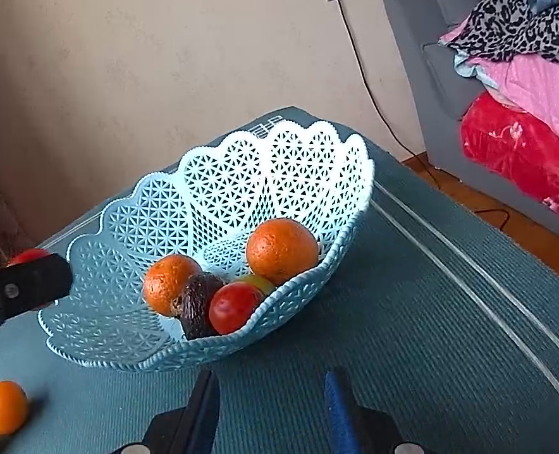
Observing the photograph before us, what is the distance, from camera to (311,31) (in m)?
1.407

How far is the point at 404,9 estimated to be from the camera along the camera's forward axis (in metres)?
1.350

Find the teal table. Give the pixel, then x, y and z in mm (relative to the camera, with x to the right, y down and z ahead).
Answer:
(466,370), at (80, 58, 143)

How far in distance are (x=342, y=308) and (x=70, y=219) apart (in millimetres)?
1488

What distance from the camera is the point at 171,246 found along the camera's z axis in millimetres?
295

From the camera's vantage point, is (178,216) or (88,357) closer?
(88,357)

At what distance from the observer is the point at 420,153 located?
174.5 centimetres

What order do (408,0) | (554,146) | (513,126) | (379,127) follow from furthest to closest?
(379,127) > (408,0) > (513,126) > (554,146)

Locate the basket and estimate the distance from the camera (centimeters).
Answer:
[276, 167], 29.2 centimeters

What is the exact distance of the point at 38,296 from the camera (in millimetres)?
128

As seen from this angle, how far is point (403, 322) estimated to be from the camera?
178 mm

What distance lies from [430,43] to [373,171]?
1.483 metres

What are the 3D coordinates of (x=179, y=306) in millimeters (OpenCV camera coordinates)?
(-50, 40, 190)

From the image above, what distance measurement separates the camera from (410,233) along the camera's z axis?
23.2cm

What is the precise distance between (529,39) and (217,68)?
1.083m

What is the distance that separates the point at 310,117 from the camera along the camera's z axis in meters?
0.471

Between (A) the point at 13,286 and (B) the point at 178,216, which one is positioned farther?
(B) the point at 178,216

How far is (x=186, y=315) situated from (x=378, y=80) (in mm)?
1601

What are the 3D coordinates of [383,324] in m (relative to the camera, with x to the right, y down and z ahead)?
(0.051, 0.046, 0.182)
